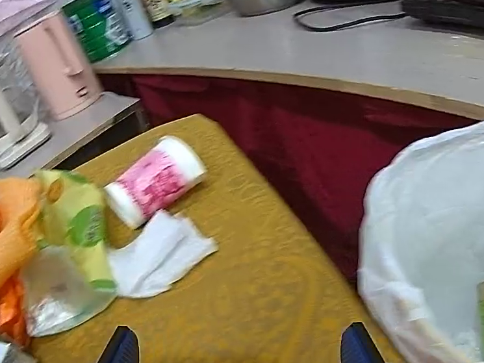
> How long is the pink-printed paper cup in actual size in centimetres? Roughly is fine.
approx. 10 centimetres
